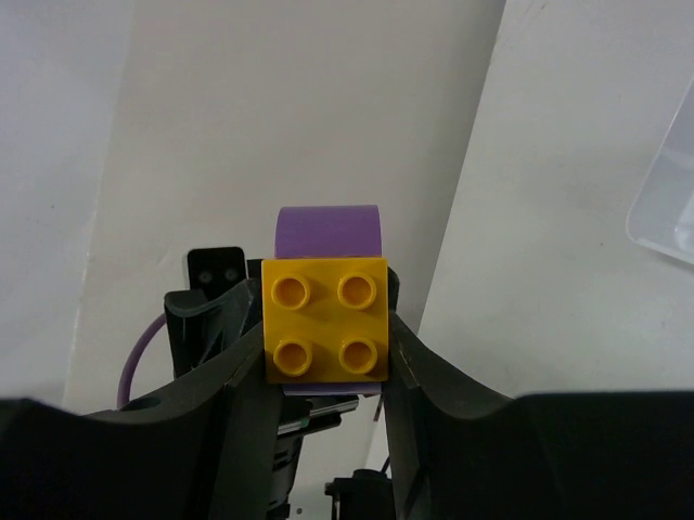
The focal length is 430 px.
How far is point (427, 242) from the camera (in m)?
0.78
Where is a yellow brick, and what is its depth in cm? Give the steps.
Position in the image: (323, 303)
Endpoints: (264, 321), (388, 319)
Apparent size = sqrt((388 - 264)**2 + (321 - 319)**2) = 124 px
Physical size ~ 3.1 cm
Depth = focal length * physical size / apparent size = 430 * 3.1 / 124 = 10.8 cm
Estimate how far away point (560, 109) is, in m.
0.46
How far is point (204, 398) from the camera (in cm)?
7.5
